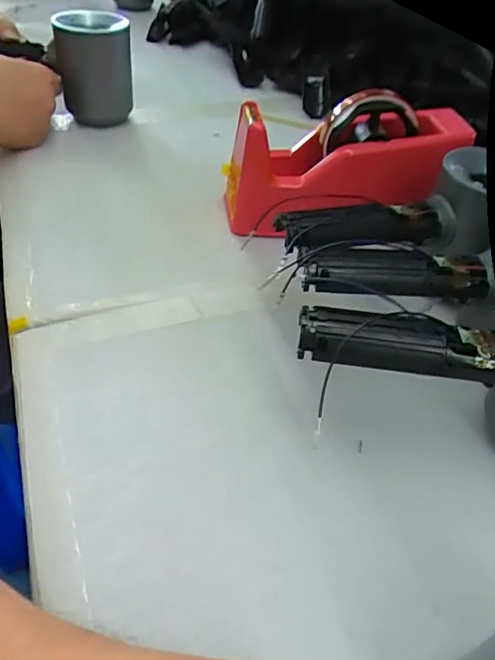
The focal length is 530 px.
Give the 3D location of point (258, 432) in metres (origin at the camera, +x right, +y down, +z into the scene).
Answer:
(0.007, 0.061, 0.314)

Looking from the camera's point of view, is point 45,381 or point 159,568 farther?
point 45,381

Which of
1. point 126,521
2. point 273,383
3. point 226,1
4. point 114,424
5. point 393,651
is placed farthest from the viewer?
point 226,1

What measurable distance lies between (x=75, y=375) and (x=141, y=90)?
1.511 ft

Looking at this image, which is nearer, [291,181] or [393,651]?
[393,651]

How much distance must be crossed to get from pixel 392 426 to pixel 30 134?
1.521 ft

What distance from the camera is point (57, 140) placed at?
58.0cm

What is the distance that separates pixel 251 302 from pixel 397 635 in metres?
0.230

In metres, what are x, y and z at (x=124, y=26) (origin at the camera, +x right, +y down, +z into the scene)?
(-0.125, -0.310, 0.537)

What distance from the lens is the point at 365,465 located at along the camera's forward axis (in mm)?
303

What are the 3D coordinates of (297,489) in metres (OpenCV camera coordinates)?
(0.028, 0.088, 0.290)

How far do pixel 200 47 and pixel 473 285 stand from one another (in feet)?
2.262

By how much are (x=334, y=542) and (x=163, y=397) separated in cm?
12.9

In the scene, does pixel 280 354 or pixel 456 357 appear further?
pixel 280 354

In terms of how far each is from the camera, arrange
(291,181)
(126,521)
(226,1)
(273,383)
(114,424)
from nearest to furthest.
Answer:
1. (126,521)
2. (114,424)
3. (273,383)
4. (291,181)
5. (226,1)

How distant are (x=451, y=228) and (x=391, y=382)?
125 mm

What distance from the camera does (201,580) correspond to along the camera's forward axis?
0.251m

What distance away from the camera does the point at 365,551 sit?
0.881ft

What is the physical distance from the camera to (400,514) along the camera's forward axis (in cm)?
28.6

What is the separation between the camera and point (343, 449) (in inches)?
12.02

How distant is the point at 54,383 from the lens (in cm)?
32.8

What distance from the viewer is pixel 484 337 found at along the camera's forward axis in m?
0.277

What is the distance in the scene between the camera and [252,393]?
1.093 ft
